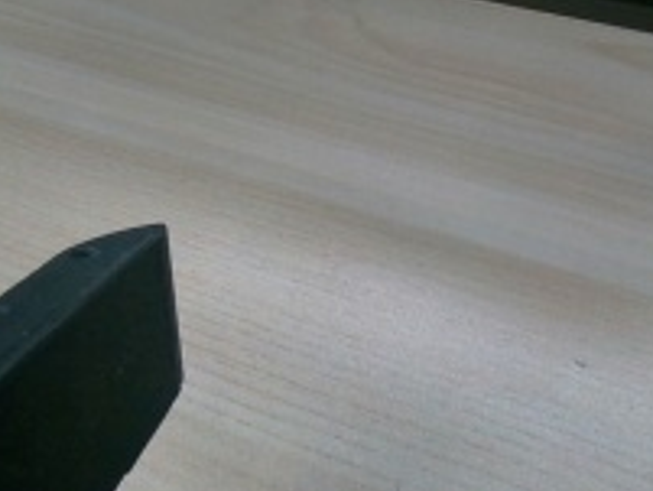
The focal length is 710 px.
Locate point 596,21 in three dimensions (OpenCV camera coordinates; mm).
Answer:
(91, -76, 225)

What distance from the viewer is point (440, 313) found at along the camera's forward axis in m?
0.177

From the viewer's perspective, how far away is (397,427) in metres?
0.162

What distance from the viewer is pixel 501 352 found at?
0.167m

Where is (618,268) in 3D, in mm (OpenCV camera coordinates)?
(75, 6, 172)

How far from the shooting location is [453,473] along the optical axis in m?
0.154

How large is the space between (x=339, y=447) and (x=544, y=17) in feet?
0.519

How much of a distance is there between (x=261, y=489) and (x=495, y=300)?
0.069m

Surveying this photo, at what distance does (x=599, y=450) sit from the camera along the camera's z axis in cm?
14.8

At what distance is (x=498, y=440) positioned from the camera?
0.509ft

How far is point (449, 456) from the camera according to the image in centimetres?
15.6

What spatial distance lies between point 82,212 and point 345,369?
0.098 meters

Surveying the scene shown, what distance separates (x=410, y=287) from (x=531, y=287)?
31 millimetres

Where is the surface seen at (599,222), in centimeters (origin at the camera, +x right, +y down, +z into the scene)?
(7.3, -0.6, 18.1)

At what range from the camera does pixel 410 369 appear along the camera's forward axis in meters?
0.170

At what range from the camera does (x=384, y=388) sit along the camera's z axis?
16.9cm
